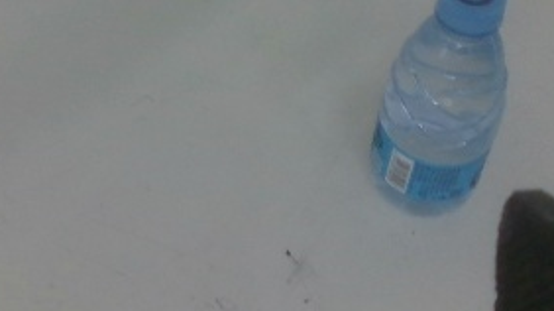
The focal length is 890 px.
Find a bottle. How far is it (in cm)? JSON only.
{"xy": [441, 113], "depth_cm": 45.8}
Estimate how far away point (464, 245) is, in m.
0.53
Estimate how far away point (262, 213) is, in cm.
54.4
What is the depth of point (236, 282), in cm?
51.5
